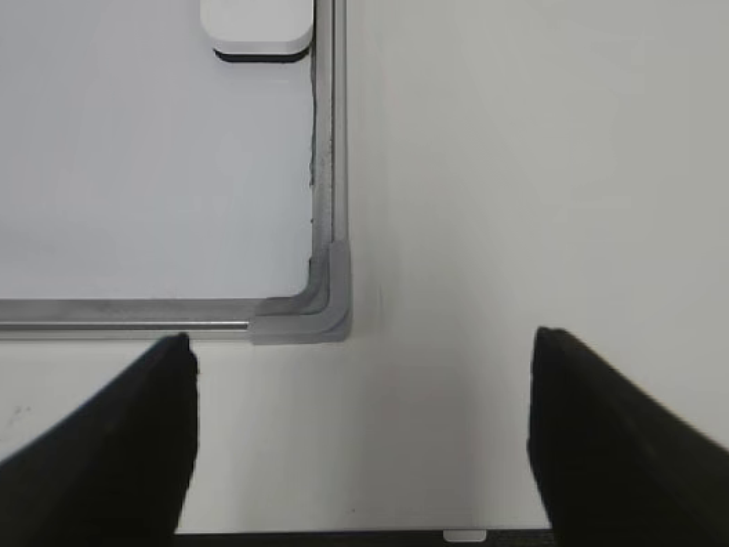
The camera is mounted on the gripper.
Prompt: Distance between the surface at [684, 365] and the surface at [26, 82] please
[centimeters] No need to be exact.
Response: 38 centimeters

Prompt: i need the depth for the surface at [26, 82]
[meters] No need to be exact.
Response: 0.38 meters

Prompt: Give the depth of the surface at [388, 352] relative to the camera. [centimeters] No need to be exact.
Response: 33 centimeters

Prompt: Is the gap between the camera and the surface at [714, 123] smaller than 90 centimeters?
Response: Yes

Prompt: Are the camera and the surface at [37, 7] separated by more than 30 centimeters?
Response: Yes

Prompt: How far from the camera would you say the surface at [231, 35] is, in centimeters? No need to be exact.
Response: 37 centimeters

